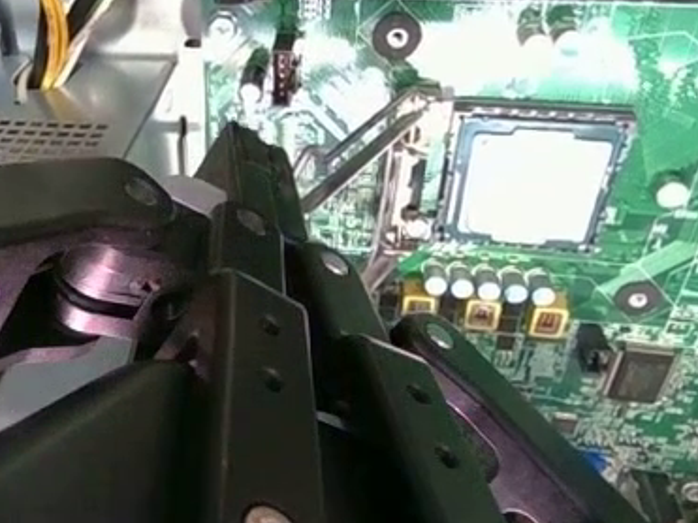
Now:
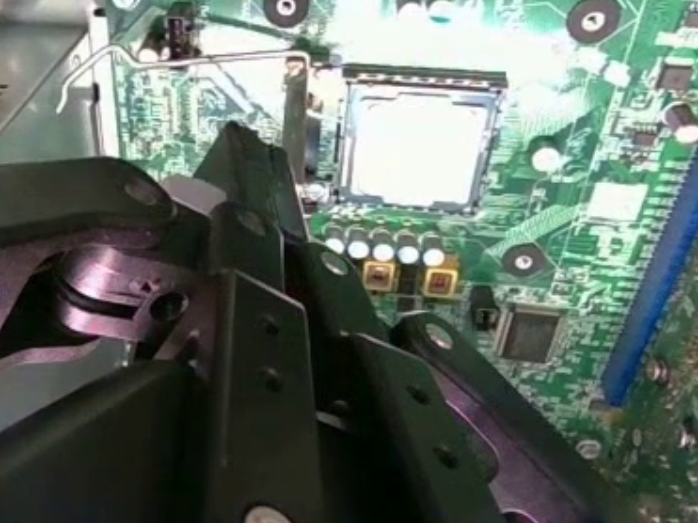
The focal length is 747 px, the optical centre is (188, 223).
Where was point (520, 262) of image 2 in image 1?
[634, 300]
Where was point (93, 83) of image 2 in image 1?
[180, 117]
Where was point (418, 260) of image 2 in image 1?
[526, 299]
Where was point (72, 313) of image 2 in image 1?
moved
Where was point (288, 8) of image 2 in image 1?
[399, 39]
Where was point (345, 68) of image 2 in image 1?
[457, 101]
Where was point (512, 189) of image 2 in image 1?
[630, 225]
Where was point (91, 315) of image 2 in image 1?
moved
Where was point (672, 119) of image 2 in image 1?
out of view
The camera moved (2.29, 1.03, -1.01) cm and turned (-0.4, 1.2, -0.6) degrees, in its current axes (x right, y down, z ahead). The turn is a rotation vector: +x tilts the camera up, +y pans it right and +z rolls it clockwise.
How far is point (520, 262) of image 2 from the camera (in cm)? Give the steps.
Match in image 1: (634, 300)
Lens distortion: small
Without the rotation = (634, 300) rotated by (0.4, -1.2, 0.6) degrees = (612, 298)
Disparity in x = 612 - 520 = 92 px
Pixels from centre = 612 - 188 = 424 px
Depth = (focal length * move right - pixels from centre * move ahead) / disparity = (747 * 2.29 - 424 * (-1.01)) / 92 = (1710.63 - (-428.24)) / 92 = 2138.87 / 92 = 23.2 cm
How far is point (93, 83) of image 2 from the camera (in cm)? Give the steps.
Match in image 1: (180, 117)
Lens distortion: small
Without the rotation = (180, 117) rotated by (0.4, -1.2, 0.6) degrees = (165, 111)
Disparity in x = 165 - 93 = 72 px
Pixels from centre = 165 - 188 = -23 px
Depth = (focal length * move right - pixels from centre * move ahead) / disparity = (747 * 2.29 - (-23) * (-1.01)) / 72 = (1710.63 - 23.23) / 72 = 1687.4 / 72 = 23.4 cm
